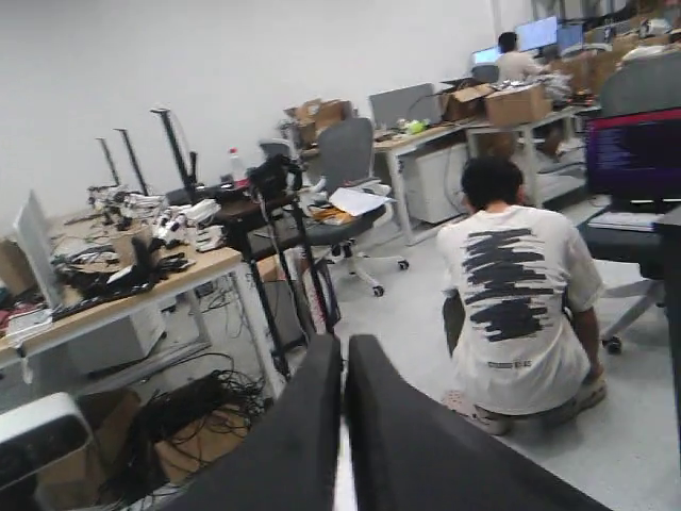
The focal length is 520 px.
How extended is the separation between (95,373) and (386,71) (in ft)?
11.260

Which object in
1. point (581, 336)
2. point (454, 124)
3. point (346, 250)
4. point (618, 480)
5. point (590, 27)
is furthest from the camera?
point (590, 27)

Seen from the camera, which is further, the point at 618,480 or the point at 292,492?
the point at 618,480

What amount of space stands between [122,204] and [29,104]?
4.848 ft

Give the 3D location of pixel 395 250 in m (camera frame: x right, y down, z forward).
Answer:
(0.376, 0.134, 3.636)

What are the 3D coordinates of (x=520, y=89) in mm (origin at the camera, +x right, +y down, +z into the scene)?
(1123, -886, 3287)

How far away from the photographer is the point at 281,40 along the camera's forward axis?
443.2 cm

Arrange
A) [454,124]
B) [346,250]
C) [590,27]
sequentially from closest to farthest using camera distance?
1. [346,250]
2. [454,124]
3. [590,27]

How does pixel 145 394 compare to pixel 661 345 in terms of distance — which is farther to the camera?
pixel 145 394

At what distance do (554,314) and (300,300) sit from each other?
4.496 ft

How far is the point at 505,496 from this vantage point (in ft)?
0.204

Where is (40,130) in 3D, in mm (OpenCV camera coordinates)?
(-2217, -746, 3885)

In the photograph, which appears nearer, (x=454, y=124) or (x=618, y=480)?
(x=618, y=480)

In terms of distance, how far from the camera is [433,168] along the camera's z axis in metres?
3.705

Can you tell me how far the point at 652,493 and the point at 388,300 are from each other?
64.69 inches

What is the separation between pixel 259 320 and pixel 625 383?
51.56 inches

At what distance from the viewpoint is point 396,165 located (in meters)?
3.624

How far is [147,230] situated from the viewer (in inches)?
76.76

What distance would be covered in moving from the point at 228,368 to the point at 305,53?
2.934 metres

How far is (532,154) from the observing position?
3.389 metres

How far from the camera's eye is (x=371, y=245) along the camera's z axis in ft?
12.533

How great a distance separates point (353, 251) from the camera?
3388 mm

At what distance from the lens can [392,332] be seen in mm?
2536
